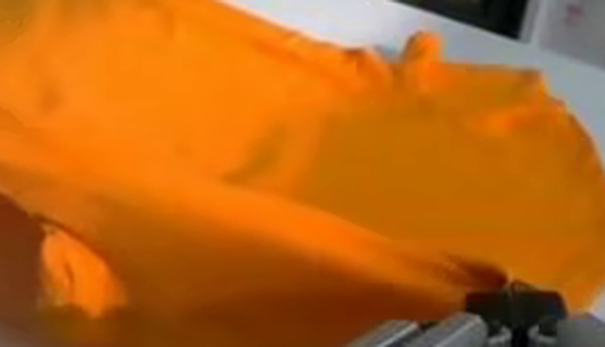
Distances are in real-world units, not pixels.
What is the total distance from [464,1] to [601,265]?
1579mm

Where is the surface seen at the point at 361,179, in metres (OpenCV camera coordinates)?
(0.037, 0.003, 0.460)

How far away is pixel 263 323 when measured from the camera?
29.6 cm

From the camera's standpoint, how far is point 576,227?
43.7cm

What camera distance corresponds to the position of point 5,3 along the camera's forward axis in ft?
1.972

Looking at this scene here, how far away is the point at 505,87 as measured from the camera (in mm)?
576

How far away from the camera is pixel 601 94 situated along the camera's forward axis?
2.043ft

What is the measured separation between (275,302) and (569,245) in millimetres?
207

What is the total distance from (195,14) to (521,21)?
3.832ft

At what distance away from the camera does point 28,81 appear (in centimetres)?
50.7

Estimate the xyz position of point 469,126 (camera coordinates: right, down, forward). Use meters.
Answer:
(0.121, -0.034, 0.533)

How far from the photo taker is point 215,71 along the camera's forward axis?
0.555 metres

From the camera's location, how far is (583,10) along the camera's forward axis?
1.539 metres

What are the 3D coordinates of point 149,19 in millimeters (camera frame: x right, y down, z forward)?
(-114, -121, 615)

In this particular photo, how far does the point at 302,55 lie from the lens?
1.915ft

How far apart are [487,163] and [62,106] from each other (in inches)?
10.41
